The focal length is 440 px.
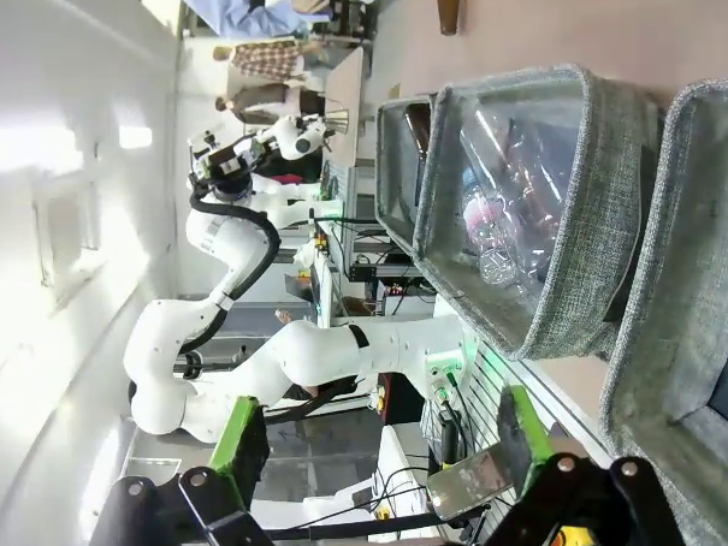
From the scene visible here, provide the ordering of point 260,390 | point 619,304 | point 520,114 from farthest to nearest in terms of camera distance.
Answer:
point 260,390 → point 520,114 → point 619,304

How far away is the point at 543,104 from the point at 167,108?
5.167 m

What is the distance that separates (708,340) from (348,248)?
6.742ft

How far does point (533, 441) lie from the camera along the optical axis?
10.5cm

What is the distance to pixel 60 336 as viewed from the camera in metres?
2.304

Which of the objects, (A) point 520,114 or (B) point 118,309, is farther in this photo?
(B) point 118,309

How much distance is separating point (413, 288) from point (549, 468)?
228.5cm

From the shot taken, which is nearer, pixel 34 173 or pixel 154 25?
pixel 34 173

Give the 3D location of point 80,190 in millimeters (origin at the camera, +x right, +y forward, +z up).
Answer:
(-2021, 2627, 598)

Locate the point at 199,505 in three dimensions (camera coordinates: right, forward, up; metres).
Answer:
(-0.037, 0.084, -0.052)

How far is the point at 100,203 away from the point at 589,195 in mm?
3564

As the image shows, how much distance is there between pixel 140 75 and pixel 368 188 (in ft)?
9.628

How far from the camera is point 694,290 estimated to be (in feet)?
0.754

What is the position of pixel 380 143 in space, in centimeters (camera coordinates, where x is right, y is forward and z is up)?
(3.2, 81.2, 24.7)

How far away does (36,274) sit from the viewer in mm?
2070

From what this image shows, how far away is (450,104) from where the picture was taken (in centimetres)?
49.6

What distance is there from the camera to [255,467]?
0.119 metres

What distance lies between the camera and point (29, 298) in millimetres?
1975

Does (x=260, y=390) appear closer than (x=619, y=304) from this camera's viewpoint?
No

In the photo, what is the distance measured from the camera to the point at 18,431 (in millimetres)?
1681

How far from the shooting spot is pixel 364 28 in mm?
4267

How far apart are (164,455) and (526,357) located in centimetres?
349.6

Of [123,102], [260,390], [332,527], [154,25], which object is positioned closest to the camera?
[332,527]
